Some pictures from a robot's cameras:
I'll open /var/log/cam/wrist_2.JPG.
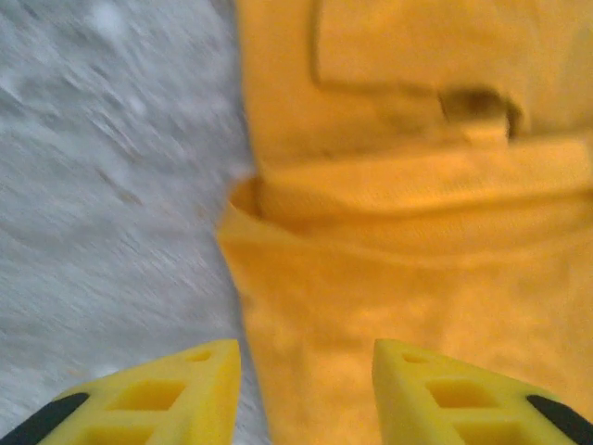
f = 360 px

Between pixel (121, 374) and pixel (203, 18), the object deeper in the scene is pixel (203, 18).
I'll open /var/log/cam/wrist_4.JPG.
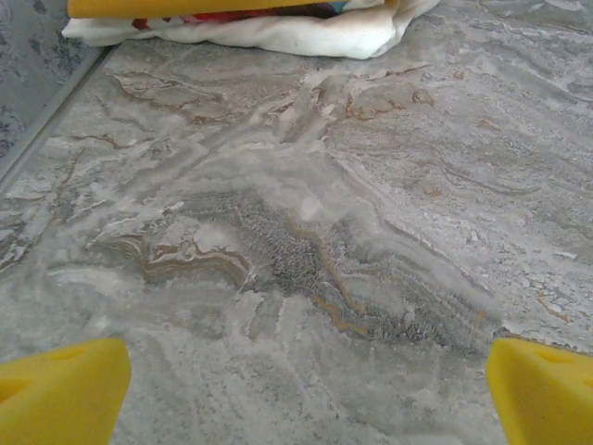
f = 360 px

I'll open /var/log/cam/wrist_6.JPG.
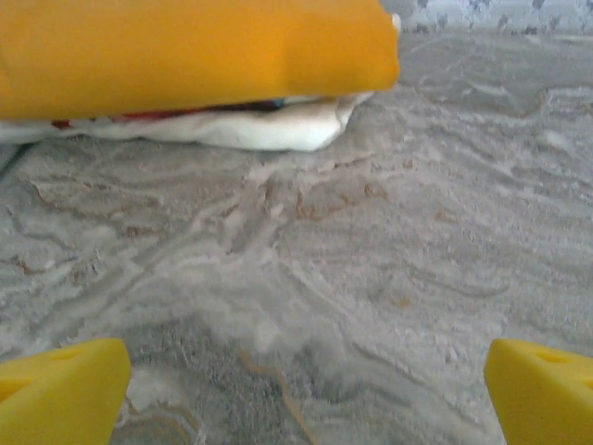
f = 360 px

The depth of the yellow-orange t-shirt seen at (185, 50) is 0.207m.
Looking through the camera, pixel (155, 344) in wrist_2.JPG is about 0.166m away.
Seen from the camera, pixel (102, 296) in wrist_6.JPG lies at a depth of 0.179m.
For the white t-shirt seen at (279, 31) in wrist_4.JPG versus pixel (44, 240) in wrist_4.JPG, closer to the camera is pixel (44, 240) in wrist_4.JPG.
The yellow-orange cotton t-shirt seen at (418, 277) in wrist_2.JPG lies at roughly 0.177m from the camera.
